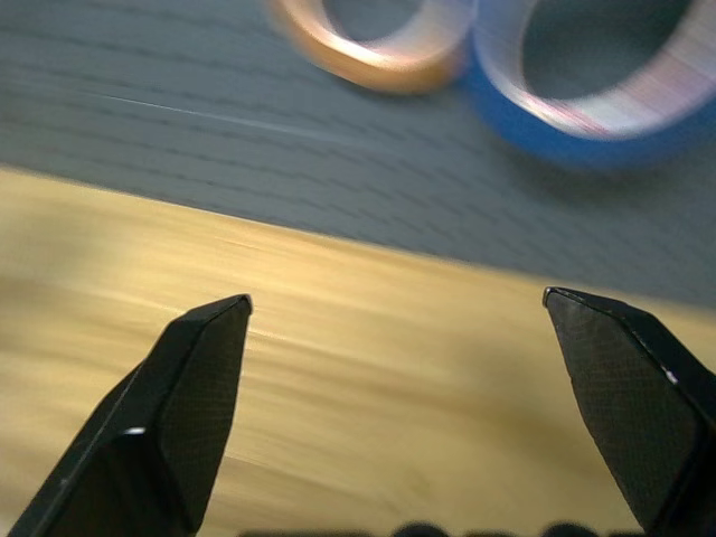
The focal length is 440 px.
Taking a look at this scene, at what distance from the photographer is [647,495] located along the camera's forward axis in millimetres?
69

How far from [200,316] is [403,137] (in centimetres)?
21.6

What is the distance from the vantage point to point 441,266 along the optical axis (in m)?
0.329

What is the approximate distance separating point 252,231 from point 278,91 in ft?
0.356

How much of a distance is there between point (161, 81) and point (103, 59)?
40 mm

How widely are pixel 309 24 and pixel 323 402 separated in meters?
0.204

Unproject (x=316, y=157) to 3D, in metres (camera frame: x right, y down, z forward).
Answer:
(-0.025, -0.077, 0.300)

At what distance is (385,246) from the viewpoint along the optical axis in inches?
13.46

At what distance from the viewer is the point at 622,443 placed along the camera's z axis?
76mm

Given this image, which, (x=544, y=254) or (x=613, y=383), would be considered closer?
(x=613, y=383)

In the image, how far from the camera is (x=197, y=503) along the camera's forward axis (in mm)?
72

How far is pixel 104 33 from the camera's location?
269 mm

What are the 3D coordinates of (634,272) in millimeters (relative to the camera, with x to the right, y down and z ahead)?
(192, 1, 297)

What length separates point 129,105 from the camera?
0.307 meters

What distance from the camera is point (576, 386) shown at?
0.093 meters

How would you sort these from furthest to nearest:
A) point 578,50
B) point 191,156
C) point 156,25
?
point 191,156 > point 156,25 > point 578,50

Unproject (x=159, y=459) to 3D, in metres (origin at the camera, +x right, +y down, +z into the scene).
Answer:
(-0.027, 0.027, 0.062)

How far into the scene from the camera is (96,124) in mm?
327

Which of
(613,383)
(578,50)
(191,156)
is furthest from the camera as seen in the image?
(191,156)

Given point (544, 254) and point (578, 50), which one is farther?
point (544, 254)

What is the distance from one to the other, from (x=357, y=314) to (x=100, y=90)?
0.237 m

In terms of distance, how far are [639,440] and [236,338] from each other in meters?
0.076
